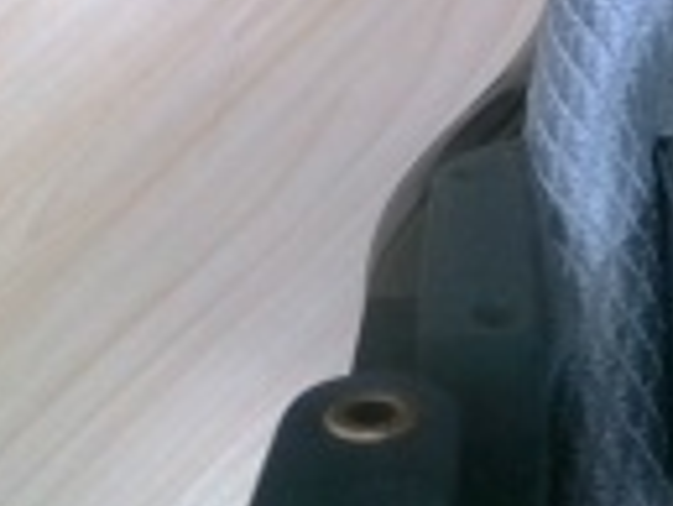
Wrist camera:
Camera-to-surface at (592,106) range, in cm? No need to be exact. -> It's about 9 cm away.
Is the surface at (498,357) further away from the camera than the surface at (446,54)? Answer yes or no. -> No.
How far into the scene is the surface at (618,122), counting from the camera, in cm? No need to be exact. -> Around 9 cm.
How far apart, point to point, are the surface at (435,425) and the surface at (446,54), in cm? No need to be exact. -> It comes to 34 cm.
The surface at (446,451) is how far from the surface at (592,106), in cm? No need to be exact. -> approx 4 cm
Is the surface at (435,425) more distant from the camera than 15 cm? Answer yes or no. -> No.
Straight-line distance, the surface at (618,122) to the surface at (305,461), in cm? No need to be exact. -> Approximately 4 cm.
